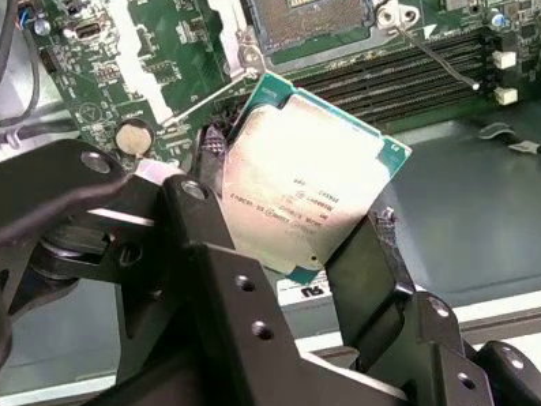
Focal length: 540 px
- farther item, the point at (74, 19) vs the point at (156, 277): the point at (74, 19)
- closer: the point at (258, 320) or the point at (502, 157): the point at (258, 320)
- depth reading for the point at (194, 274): 0.090 m
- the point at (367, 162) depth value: 0.149 m
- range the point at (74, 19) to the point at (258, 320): 0.242 m
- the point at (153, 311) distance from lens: 0.102 m
